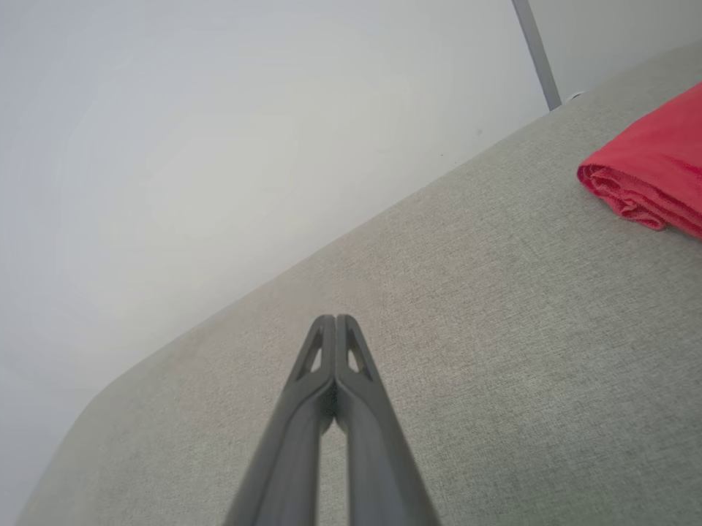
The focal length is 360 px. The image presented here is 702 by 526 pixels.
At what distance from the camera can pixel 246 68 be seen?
52.9cm

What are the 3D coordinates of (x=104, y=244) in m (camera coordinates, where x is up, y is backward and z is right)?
(0.035, -0.644, -0.455)

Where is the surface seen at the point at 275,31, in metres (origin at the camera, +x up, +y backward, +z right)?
(0.316, -0.508, -0.104)

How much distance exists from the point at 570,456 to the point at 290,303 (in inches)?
11.71

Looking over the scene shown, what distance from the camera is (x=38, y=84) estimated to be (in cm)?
51.0

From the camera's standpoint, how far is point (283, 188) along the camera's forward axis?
2.038 ft

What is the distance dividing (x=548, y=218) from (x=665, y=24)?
0.545m

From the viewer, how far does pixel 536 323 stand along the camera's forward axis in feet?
0.695

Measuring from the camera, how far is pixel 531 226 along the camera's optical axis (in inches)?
10.68

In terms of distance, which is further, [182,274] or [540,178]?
[182,274]

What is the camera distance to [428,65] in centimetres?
53.6

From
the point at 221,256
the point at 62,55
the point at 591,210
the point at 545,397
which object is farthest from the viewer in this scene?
the point at 221,256

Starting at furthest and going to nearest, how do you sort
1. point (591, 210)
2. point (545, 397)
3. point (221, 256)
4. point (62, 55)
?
point (221, 256) > point (62, 55) > point (591, 210) > point (545, 397)

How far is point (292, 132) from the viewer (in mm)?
577

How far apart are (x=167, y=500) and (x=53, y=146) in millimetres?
587

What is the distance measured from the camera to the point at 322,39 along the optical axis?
0.516m

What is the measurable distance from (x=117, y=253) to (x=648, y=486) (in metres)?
0.770

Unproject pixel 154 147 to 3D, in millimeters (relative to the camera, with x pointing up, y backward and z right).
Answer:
(186, -579, -317)

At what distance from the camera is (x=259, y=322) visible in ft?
1.357

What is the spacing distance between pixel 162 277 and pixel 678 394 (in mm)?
751

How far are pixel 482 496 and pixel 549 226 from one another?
0.606 feet

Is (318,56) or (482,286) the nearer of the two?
(482,286)

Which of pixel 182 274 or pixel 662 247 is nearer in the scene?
pixel 662 247
